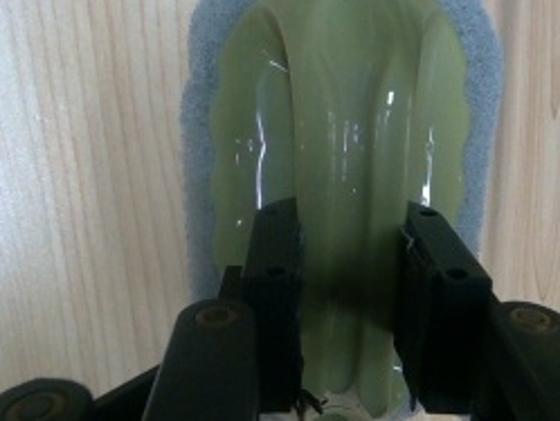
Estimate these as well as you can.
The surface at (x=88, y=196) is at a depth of 17.3 cm.
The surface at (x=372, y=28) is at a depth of 8.1 cm.
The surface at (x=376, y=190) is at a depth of 8.6 cm.
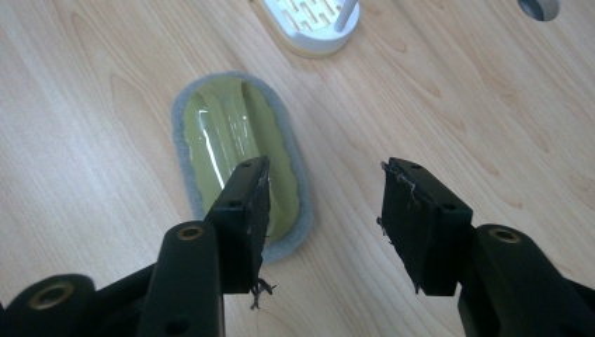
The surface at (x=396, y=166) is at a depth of 9.6 cm.
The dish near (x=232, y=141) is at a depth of 18.5 cm.
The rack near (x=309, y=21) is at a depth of 24.9 cm.
